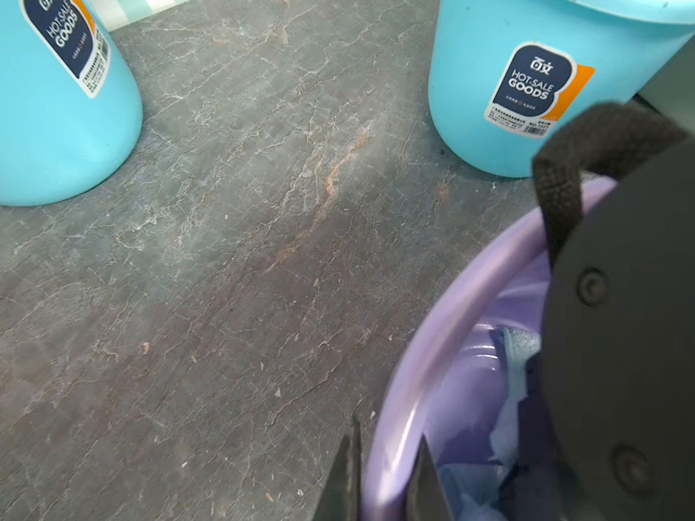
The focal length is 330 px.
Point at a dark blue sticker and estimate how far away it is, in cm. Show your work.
Location: (539, 71)
Opposite edges: (506, 69), (557, 92)
Span in pixels = √((557 − 506)² + (92 − 69)²) = 56 px
Actual span ≈ 3.8 cm
Distance from the camera = focal length × actual span / span in pixels = 330 × 3.8 / 56 = 22.4 cm
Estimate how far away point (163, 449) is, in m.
0.240
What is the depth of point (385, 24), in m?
0.411
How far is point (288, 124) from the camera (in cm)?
34.8
